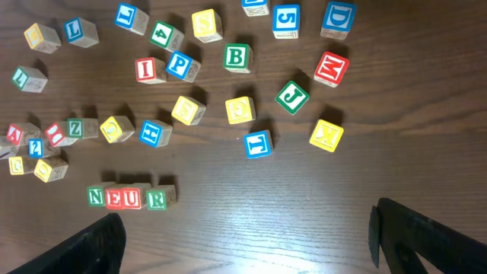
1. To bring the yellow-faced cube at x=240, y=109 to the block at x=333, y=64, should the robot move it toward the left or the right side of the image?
right
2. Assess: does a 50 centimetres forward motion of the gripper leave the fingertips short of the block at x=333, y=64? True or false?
false
